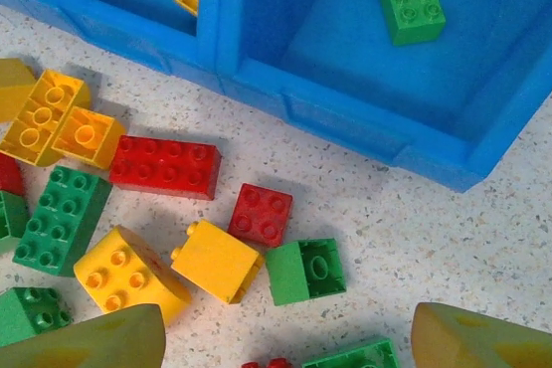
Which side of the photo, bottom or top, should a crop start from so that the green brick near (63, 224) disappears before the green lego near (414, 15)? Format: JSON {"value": "bottom"}
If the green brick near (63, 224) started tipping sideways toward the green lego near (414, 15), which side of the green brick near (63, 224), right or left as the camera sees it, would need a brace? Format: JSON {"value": "right"}
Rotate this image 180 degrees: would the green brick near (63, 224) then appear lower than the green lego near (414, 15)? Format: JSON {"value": "no"}
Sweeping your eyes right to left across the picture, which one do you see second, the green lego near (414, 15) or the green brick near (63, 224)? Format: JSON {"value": "the green brick"}
